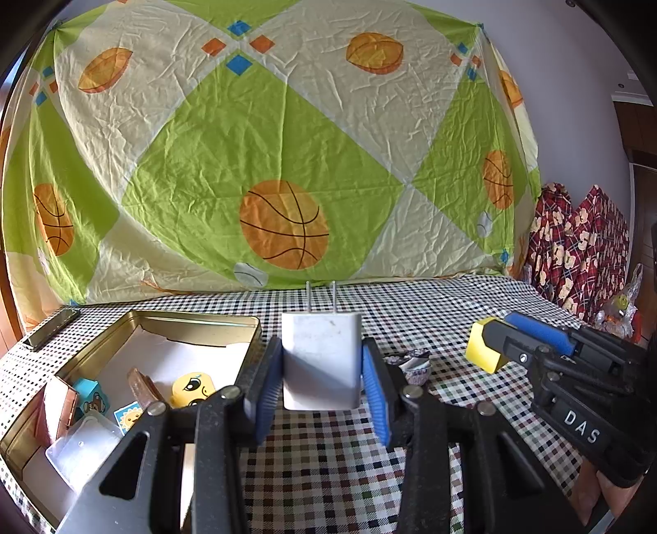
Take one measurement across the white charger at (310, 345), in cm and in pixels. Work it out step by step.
Actual span ~ 3.5 cm
Edge pixels: (283, 346), (361, 345)
Span in the image = sqrt((361 - 283)**2 + (346 - 345)**2) = 78 px
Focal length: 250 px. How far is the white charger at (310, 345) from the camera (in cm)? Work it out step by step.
Distance = focal length * actual span / span in the image = 250 * 3.5 / 78 = 11.2 cm
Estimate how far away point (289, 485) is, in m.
0.133
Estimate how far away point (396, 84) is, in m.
0.373
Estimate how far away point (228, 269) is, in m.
0.436
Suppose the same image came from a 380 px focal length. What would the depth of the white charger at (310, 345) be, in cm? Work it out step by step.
Distance = focal length * actual span / span in the image = 380 * 3.5 / 78 = 17.1 cm
